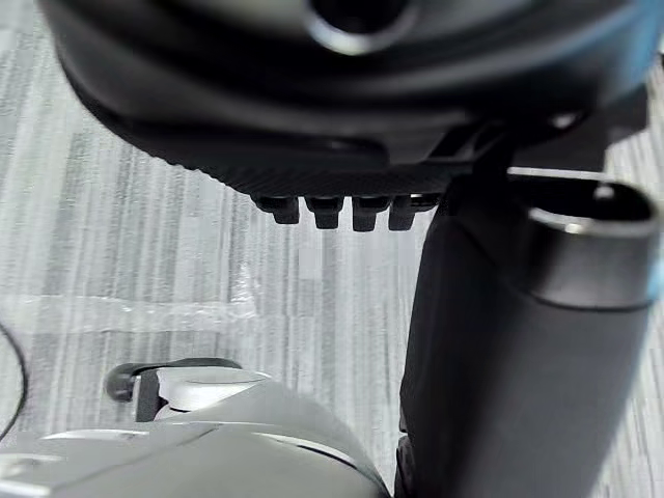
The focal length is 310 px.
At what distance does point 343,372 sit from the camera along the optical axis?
24.71 inches

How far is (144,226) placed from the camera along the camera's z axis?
1.914 ft

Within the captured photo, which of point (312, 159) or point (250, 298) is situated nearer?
point (312, 159)

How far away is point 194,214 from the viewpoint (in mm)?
609

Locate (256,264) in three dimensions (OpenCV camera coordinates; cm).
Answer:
(-17.9, -0.1, 62.3)

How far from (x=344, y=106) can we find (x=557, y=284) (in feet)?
0.114

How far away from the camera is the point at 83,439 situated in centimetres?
11.4

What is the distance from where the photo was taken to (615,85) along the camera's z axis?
4.2 centimetres

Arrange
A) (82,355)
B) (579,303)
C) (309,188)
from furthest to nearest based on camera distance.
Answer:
(82,355) > (309,188) > (579,303)

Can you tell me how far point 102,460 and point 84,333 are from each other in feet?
1.920

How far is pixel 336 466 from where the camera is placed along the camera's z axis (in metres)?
0.115

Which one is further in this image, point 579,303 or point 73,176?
point 73,176

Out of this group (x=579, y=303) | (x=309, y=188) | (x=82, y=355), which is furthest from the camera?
(x=82, y=355)

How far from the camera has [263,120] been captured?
0.044 m

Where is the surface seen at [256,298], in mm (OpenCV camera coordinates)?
(-175, 66, 610)

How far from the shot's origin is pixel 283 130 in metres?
0.044

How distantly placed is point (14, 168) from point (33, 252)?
0.160 m

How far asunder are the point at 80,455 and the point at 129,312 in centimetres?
55.1

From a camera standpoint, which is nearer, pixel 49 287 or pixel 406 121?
pixel 406 121

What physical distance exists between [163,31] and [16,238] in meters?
0.736

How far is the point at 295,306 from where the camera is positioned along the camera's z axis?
0.628 m

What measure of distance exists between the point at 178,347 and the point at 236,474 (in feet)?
1.793

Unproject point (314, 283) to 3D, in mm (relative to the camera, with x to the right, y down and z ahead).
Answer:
(-64, 40, 648)
